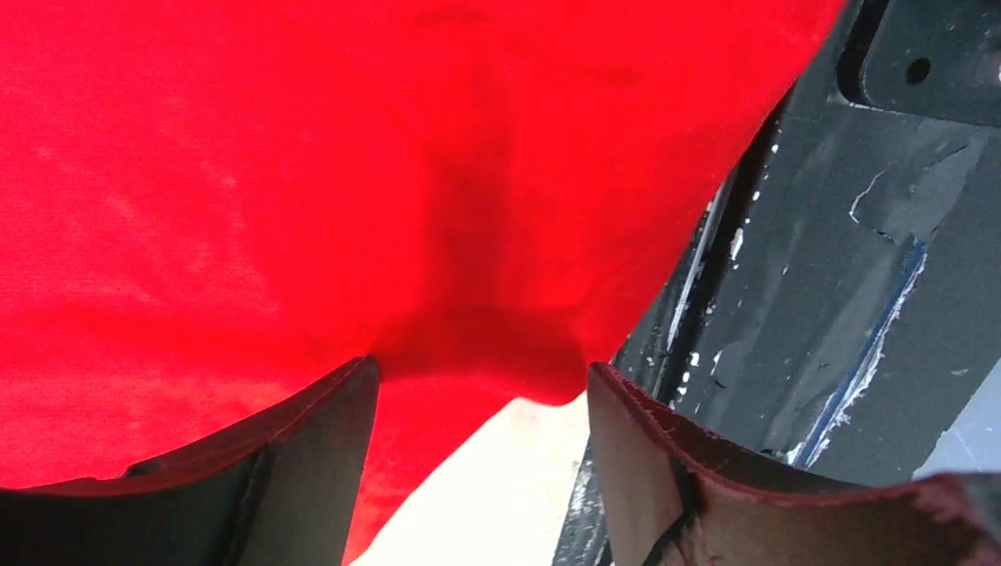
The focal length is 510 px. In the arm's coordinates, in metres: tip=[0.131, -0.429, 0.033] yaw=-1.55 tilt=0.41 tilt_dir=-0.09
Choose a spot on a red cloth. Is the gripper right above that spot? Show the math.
Red cloth: pixel (325, 182)
Where the gripper would land: (481, 344)
Offset right in the picture ≈ -0.041 m
Offset up in the picture ≈ 0.052 m
Picture right, in the arm's axes = (cos(yaw), sin(yaw)) = (cos(-1.55), sin(-1.55)) = (0.021, -1.000)
Picture up, in the arm's axes = (-sin(yaw), cos(yaw)) = (1.000, 0.021)
Move = offset right × picture right + offset up × picture up = -0.041 × (0.021, -1.000) + 0.052 × (1.000, 0.021) = (0.051, 0.042) m
New position = tip + move = (0.131, -0.429) + (0.051, 0.042) = (0.182, -0.387) m
Distance to move = √(0.051² + 0.042²) = 0.066 m
Lined up (within 0.02 m)? 0.066 ≥ 0.02, so no
